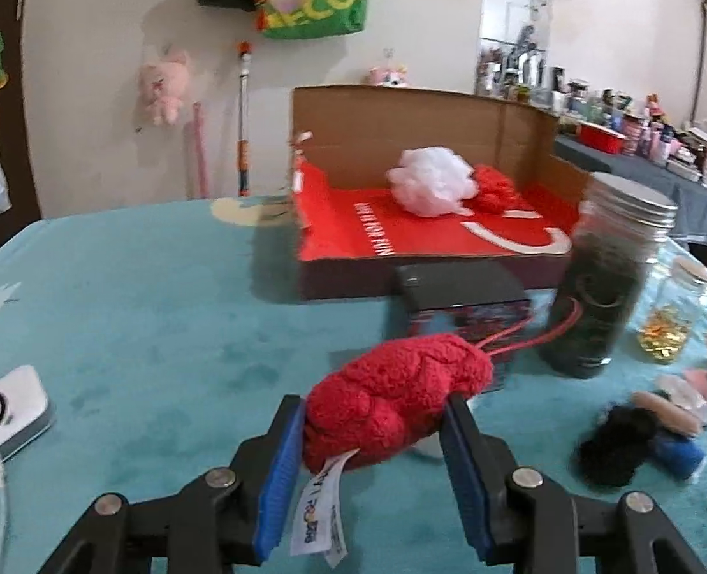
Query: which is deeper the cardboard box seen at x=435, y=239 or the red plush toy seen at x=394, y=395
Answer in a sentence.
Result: Seen from the camera, of the cardboard box seen at x=435, y=239 and the red plush toy seen at x=394, y=395 the further one is the cardboard box.
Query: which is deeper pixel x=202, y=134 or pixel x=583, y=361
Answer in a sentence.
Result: Seen from the camera, of pixel x=202, y=134 and pixel x=583, y=361 the further one is pixel x=202, y=134.
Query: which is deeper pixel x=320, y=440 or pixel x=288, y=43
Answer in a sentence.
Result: Seen from the camera, of pixel x=320, y=440 and pixel x=288, y=43 the further one is pixel x=288, y=43.
